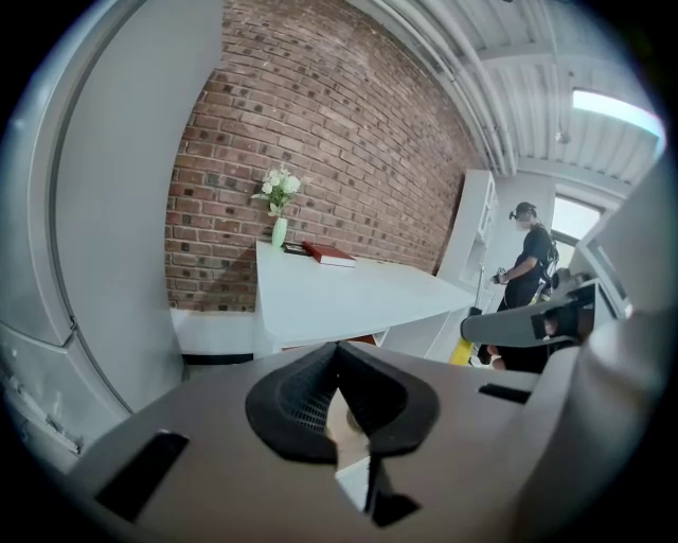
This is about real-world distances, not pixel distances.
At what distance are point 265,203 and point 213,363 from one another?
915 millimetres

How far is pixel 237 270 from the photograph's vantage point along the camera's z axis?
67.4 centimetres

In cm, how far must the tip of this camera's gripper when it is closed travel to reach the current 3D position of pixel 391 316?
27.2

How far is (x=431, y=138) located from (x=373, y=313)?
5.017ft

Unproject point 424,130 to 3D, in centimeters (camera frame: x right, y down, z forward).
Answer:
(66.8, -108.4, 93.7)

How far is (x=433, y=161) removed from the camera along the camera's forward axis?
1105 millimetres

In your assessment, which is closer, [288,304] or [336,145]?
[288,304]

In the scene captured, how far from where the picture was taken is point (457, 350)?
13.3cm

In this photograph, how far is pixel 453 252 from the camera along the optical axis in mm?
1513

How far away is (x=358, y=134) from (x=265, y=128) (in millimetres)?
488

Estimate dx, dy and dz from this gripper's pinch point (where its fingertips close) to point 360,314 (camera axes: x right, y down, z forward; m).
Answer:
(0.037, 0.043, 0.215)

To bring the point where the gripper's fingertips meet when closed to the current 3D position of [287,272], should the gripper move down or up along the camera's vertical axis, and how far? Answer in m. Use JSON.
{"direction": "up", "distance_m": 0.044}

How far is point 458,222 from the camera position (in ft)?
4.857

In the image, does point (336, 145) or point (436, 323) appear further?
point (436, 323)

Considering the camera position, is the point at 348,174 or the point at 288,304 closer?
the point at 288,304

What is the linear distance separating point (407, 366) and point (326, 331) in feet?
0.603

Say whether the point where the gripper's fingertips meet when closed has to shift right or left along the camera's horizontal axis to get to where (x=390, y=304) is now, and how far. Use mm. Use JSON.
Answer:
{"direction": "right", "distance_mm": 131}

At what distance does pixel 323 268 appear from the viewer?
55.6cm

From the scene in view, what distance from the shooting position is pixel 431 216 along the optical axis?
1326mm

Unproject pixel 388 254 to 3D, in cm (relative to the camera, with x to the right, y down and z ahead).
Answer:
(36.8, -11.0, 117.0)

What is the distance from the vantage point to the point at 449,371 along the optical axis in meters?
0.062

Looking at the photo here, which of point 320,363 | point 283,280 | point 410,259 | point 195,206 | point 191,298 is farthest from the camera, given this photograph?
point 410,259

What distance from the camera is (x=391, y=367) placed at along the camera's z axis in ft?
0.238

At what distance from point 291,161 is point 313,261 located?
0.466 meters

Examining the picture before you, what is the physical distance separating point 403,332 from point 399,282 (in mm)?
464

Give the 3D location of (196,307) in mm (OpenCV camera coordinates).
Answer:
(-692, 187, 613)

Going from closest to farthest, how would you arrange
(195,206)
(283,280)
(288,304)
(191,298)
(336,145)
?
(288,304) < (283,280) < (195,206) < (191,298) < (336,145)
